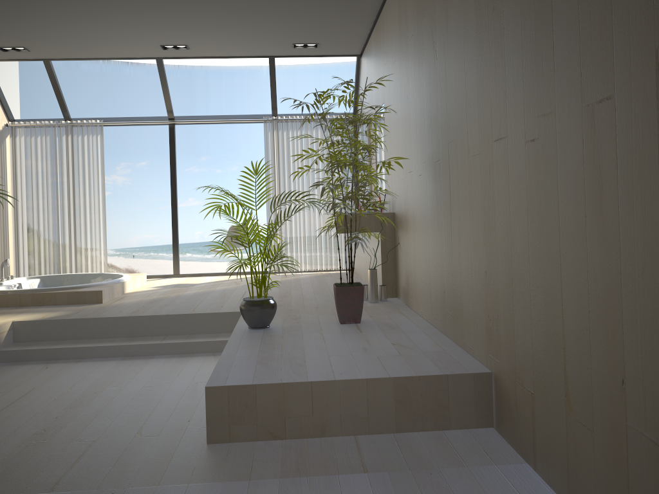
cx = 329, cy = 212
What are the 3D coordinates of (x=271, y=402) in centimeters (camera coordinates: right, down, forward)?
(-27, 88, 264)

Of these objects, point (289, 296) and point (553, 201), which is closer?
point (553, 201)

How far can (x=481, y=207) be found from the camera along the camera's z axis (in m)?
2.81

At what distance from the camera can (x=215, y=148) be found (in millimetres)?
17756

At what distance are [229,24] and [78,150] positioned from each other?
295 centimetres

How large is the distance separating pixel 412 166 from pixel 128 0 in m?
3.00

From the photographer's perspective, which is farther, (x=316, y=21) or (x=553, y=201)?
(x=316, y=21)

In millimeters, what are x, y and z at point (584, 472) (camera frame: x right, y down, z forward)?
(838, 853, 1871)

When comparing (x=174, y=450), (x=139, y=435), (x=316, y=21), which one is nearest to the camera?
(x=174, y=450)

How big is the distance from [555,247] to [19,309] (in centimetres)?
486

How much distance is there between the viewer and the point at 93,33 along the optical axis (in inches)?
236

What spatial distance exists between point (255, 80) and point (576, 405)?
1700 cm

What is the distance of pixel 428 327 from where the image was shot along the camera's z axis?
3788 mm

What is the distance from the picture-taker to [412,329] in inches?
148

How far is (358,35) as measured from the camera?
20.7 ft

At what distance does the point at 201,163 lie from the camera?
17.7 metres

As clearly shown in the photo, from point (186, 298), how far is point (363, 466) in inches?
142

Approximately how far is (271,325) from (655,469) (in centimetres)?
286

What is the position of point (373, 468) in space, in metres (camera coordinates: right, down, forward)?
(0.18, 1.04, 2.31)

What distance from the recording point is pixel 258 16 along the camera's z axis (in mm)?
5629

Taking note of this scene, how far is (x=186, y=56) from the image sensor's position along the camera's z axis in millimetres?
6926

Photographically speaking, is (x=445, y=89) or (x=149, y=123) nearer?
(x=445, y=89)

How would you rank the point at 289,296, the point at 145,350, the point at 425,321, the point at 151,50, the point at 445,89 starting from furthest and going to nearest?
the point at 151,50 → the point at 289,296 → the point at 145,350 → the point at 425,321 → the point at 445,89
